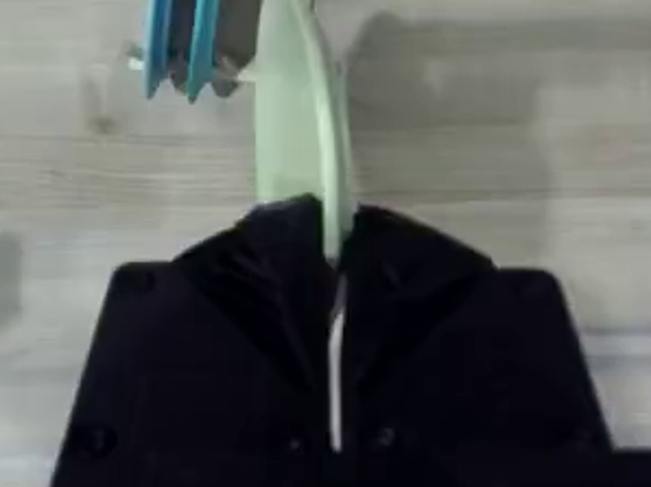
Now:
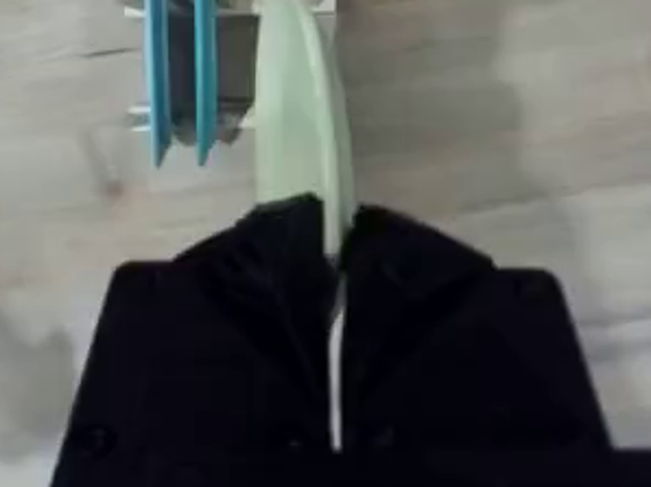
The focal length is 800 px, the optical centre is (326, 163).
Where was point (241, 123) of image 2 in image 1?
[238, 75]
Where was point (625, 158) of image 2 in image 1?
[616, 169]
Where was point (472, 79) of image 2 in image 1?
[474, 68]
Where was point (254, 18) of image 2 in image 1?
out of view
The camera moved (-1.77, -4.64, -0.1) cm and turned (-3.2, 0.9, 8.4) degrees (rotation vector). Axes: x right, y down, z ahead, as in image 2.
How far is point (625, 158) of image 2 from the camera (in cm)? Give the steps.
In image 1: (616, 169)
Lens distortion: small
Without the rotation = (616, 169) rotated by (3.2, -0.9, -8.4) degrees = (597, 83)
Disparity in y = 83 − 158 = -75 px
Pixels from centre = 83 − 163 = -80 px
Depth = (focal length × move down − pixels from centre × move ahead) ÷ disparity = (800 × (-4.64) − (-80) × (-0.1)) ÷ (-75) = (-3712 − 8) ÷ (-75) = -3720 ÷ (-75) = 49.6 cm
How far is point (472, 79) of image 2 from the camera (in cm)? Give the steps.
In image 1: (474, 68)
Lens distortion: small
Without the rotation = (474, 68) rotated by (3.2, -0.9, -8.4) degrees = (444, 3)
Disparity in y = 3 − 79 = -76 px
Pixels from centre = 3 − 163 = -160 px
Depth = (focal length × move down − pixels from centre × move ahead) ÷ disparity = (800 × (-4.64) − (-160) × (-0.1)) ÷ (-76) = (-3712 − 16) ÷ (-76) = -3728 ÷ (-76) = 49.1 cm
